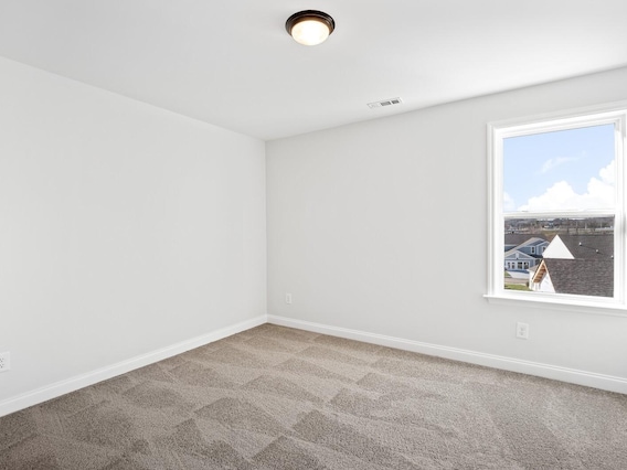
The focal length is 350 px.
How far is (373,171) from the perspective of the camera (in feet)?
12.5

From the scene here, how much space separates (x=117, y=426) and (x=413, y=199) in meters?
3.07

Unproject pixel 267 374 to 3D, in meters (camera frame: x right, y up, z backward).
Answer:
(-0.40, -1.20, -3.04)

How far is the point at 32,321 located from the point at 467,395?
3.23 m

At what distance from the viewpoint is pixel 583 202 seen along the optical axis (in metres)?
2.91

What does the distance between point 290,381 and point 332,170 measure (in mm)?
2328

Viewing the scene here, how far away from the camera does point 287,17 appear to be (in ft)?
6.50

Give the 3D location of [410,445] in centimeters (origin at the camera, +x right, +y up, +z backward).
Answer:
(56, -122, -207)

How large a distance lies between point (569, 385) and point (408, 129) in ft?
8.49

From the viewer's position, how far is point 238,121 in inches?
150

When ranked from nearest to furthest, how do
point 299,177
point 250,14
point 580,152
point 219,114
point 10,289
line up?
point 250,14, point 10,289, point 580,152, point 219,114, point 299,177

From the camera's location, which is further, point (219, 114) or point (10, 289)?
point (219, 114)

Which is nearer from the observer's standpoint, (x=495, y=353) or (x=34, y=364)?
(x=34, y=364)

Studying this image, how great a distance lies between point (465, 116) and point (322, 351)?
2634mm

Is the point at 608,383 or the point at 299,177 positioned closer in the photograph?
the point at 608,383

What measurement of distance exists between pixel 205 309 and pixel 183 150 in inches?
67.1

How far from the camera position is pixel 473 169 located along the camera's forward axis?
3263 mm

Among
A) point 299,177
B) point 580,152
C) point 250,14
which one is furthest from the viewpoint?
point 299,177

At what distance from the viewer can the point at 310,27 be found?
1979mm

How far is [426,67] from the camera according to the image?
2636 mm

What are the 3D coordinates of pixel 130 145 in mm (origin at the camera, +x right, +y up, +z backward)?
(-1635, 803, -3125)

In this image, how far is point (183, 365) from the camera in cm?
322

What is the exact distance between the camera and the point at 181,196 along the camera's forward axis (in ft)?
11.8
